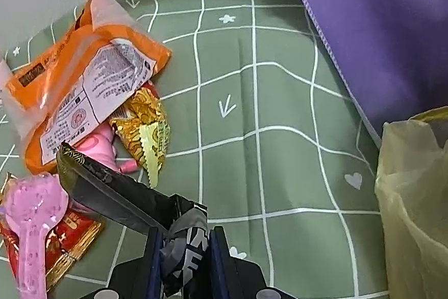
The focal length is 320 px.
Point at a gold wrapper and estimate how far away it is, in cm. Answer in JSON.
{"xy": [145, 127], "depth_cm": 19.7}
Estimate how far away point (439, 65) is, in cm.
18.1
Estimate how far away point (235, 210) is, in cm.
18.5
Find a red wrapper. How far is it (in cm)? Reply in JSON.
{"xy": [71, 239], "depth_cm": 18.5}
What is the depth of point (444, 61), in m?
0.176
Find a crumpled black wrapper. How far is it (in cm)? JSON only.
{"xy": [127, 199], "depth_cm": 12.1}
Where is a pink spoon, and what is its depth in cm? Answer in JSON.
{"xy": [33, 224], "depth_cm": 17.7}
